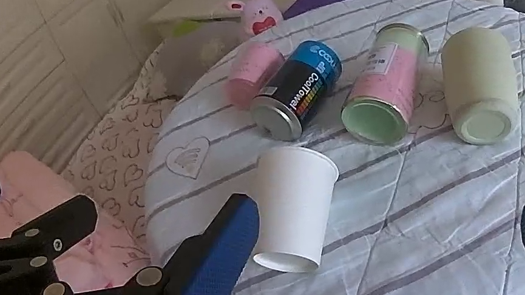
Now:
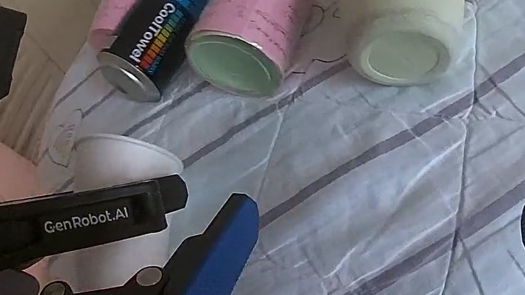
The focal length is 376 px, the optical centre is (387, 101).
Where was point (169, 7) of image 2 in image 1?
[314, 76]
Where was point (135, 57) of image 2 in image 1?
[293, 106]
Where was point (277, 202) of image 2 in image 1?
[407, 204]
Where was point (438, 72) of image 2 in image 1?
[502, 137]
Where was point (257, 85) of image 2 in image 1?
[383, 137]
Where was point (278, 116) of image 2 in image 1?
[401, 157]
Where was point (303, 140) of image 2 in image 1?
[420, 171]
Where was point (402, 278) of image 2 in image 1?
[488, 241]
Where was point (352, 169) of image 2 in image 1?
[455, 186]
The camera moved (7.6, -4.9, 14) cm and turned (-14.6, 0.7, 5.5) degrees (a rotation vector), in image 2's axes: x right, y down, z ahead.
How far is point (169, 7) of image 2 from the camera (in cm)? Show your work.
In image 1: (314, 76)
Lens distortion: too large to triangulate
Estimated depth ≈ 24.9 cm
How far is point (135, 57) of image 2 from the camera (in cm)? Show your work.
In image 1: (293, 106)
Lens distortion: too large to triangulate
Estimated depth ≈ 22.4 cm
